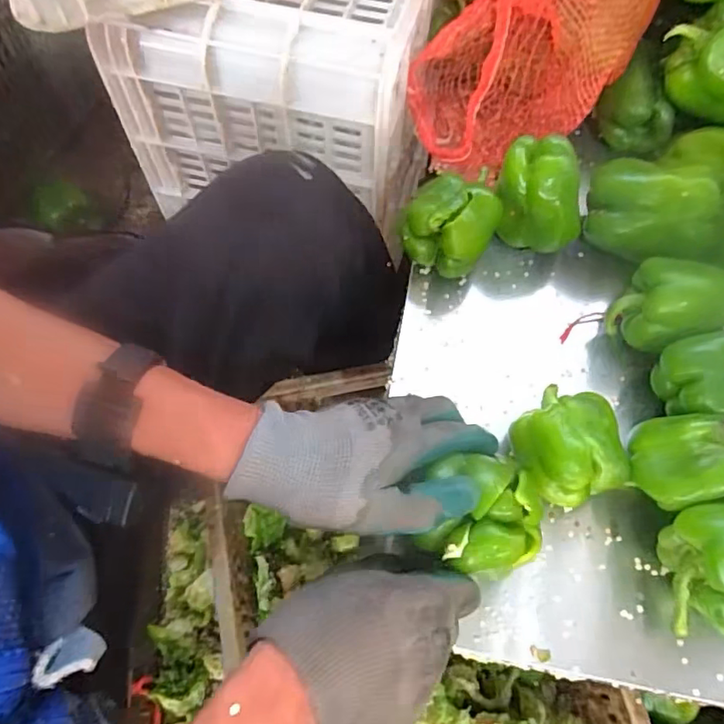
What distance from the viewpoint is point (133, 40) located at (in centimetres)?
50.9

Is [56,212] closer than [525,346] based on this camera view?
No

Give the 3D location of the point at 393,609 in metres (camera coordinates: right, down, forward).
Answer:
(0.018, 0.143, 0.326)

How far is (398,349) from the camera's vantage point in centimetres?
50.3

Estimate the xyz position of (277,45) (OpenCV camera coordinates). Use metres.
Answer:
(-0.074, -0.280, 0.499)

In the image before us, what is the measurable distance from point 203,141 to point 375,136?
0.633 ft

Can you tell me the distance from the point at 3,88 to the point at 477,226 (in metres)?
0.88

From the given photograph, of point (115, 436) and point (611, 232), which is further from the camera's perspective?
point (611, 232)

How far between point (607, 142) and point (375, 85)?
286 millimetres

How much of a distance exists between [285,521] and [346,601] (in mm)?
333

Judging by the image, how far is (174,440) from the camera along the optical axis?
0.35m

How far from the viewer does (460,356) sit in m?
0.50

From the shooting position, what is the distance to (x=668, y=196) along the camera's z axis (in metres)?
0.49

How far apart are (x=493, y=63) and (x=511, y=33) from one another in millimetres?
34

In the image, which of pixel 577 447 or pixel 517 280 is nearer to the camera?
pixel 577 447

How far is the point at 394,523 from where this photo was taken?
1.133ft

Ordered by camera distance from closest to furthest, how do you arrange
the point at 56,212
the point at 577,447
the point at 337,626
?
the point at 337,626
the point at 577,447
the point at 56,212

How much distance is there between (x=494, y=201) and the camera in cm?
49.5

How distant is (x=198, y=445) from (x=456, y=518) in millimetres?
168

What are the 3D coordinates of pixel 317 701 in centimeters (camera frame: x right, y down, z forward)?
(-2.4, 18.4, 30.6)

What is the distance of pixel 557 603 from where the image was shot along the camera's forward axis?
1.361 feet

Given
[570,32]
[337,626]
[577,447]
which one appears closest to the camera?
[337,626]

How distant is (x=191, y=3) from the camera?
490 millimetres
